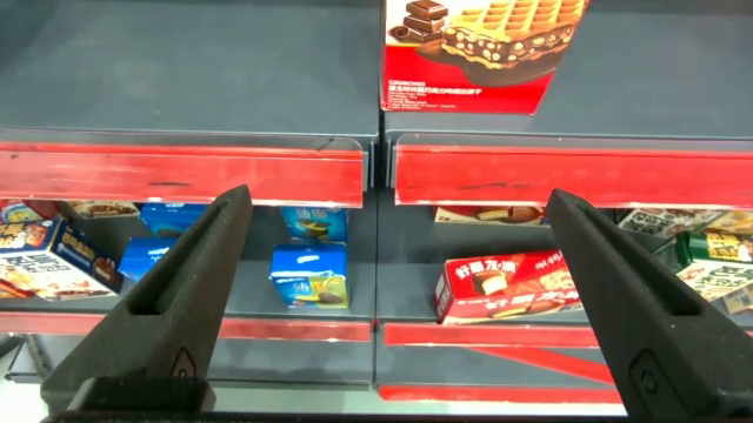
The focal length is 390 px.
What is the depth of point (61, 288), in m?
0.552
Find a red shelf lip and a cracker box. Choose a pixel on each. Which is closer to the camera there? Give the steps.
Red shelf lip: pixel (468, 175), depth ≈ 23.7 cm
Cracker box: pixel (495, 287), depth ≈ 49.3 cm
Depths: 23.7 < 49.3
Closer: red shelf lip
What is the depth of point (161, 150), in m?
0.234
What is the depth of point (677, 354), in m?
0.069
